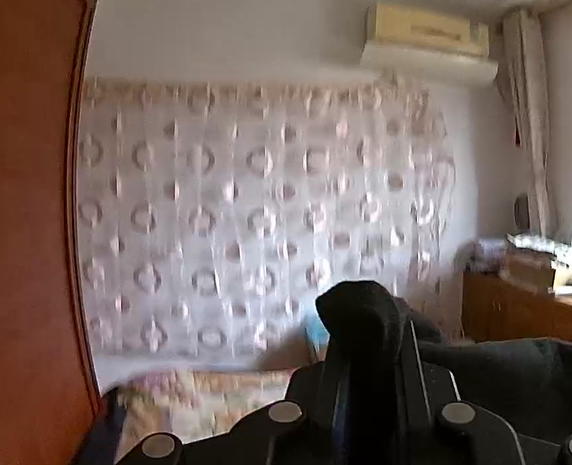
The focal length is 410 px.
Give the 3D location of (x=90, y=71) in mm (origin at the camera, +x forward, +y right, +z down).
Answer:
(1891, -1063, -820)

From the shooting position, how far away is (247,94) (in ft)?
6.748

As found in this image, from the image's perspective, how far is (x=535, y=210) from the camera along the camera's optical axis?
80.06 inches

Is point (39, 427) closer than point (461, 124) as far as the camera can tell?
Yes

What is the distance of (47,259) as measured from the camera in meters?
0.940

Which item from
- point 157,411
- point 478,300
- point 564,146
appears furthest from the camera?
point 478,300

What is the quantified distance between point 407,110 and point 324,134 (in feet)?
1.653

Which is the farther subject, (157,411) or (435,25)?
(435,25)

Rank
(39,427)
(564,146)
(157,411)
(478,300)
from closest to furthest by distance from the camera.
(39,427) → (157,411) → (564,146) → (478,300)

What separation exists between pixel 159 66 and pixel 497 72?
188.6cm

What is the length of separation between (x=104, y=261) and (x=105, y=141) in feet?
1.963

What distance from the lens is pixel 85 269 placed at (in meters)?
1.972

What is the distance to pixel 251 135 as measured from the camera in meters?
2.081

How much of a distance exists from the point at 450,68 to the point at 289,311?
1609mm

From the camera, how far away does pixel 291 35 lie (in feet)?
6.751

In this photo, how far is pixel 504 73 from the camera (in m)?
2.158

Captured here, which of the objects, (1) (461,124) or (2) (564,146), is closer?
(2) (564,146)

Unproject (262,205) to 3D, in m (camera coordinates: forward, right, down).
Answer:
(2.124, -0.121, -0.139)

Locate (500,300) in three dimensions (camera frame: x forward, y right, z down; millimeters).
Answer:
(2003, 1147, 376)

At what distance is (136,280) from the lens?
2.030 m

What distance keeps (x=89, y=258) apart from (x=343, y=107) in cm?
155.2

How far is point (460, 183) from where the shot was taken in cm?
229.1

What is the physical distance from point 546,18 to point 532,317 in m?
1.769
